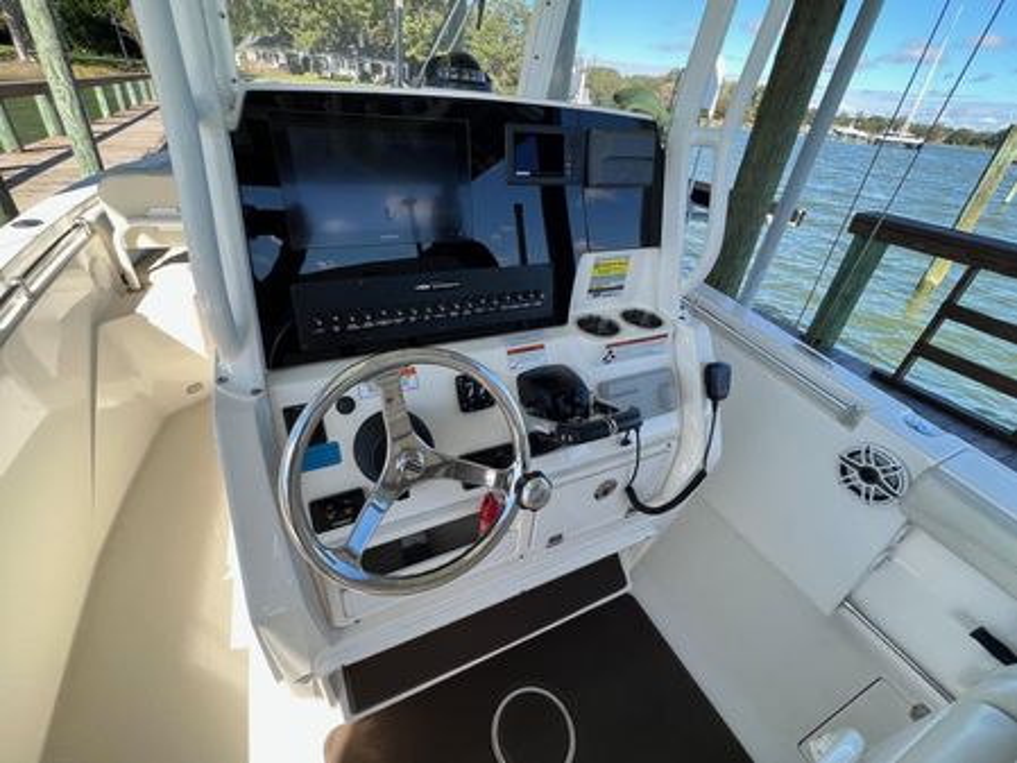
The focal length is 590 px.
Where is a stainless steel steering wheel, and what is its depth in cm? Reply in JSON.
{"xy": [406, 474], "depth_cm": 85.1}
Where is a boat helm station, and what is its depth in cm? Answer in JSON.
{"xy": [456, 347], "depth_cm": 105.2}
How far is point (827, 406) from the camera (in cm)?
128.3
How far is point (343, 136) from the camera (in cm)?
89.0
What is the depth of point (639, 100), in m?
1.199
